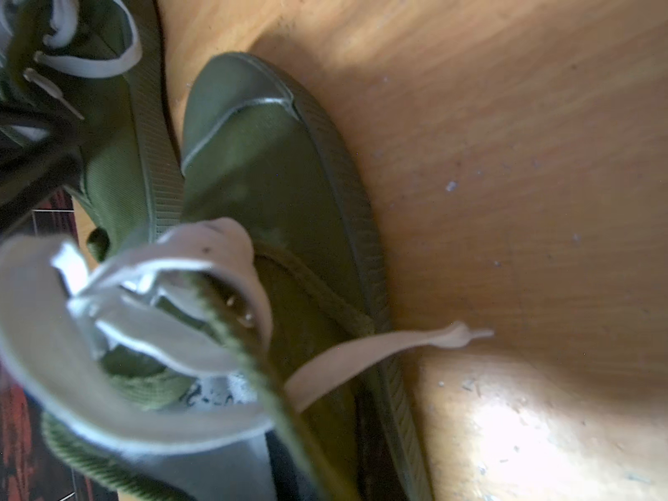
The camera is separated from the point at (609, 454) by 8.4 centimeters.
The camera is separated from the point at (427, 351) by 11.9 centimeters.
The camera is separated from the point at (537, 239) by 9.1 centimeters.
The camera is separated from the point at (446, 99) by 10.5 centimeters.
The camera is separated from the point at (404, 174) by 11.8 centimeters.
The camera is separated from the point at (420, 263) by 11.7 centimeters.
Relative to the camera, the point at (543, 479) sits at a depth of 9.6 centimeters.
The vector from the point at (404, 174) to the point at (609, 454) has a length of 11.1 centimeters.
